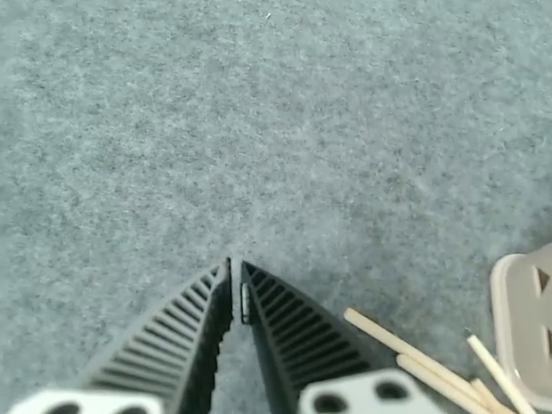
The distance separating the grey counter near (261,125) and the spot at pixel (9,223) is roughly 4.3 inches.
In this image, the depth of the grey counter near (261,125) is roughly 7.2 inches.
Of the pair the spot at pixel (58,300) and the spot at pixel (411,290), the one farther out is the spot at pixel (411,290).
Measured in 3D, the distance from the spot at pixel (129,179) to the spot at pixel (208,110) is 1.8 inches.
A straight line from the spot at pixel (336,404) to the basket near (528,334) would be 5.2 inches long.
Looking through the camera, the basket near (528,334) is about 6.6 inches away.
